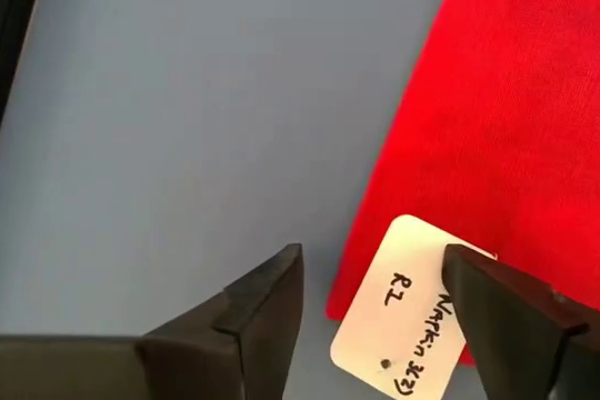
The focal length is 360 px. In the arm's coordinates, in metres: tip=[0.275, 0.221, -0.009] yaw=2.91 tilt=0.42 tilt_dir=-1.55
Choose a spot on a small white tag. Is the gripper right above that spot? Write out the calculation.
Small white tag: at (406, 306)
Where the gripper would land: (380, 266)
Gap right in the picture ≈ 0.008 m
Gap up in the picture ≈ -0.012 m
Picture right, in the arm's axes = (cos(yaw), sin(yaw)) = (cos(2.91), sin(2.91)) = (-0.973, 0.230)
Picture up, in the arm's axes = (-sin(yaw), cos(yaw)) = (-0.230, -0.973)
Move = gap right × picture right + gap up × picture up = 0.008 × (-0.973, 0.230) + (-0.012) × (-0.230, -0.973) = (-0.005, 0.014) m
Target = tip + move = (0.275, 0.221) + (-0.005, 0.014) = (0.270, 0.235) m
Distance to move = √((-0.005)² + 0.014²) = 0.015 m
Lined up (within 0.02 m)? 0.015 < 0.02, so yes
